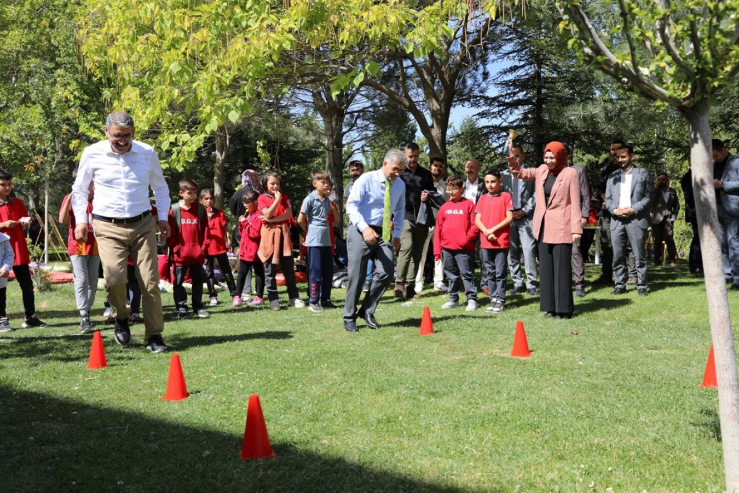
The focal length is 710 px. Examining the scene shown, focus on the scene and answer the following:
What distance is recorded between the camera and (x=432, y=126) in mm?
15570

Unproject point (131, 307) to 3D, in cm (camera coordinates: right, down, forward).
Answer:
(-333, 85, 998)

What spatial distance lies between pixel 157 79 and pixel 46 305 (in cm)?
466

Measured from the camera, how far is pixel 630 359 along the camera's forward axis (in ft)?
22.2

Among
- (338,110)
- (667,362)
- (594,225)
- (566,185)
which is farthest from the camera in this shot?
(338,110)

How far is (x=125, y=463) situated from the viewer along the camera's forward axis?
421 cm

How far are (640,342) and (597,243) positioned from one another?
11.2 meters

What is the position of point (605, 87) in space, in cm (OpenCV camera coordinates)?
(596, -401, 1798)

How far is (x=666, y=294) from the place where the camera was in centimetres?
1094

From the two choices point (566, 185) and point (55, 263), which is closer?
point (566, 185)

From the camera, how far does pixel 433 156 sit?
1479 centimetres

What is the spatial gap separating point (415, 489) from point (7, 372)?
468 centimetres

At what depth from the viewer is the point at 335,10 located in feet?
32.3

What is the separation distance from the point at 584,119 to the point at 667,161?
20679 millimetres

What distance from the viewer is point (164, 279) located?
14336 millimetres

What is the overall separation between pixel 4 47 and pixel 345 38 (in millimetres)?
21032

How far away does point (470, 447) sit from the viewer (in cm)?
433

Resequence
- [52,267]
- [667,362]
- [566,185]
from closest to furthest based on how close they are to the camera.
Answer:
1. [667,362]
2. [566,185]
3. [52,267]

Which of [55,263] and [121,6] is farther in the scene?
[55,263]

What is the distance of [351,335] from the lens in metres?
8.41

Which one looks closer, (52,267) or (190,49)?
(190,49)

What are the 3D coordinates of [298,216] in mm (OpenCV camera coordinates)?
(-1143, -490, 11492)

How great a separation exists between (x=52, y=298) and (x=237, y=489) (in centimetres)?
1129
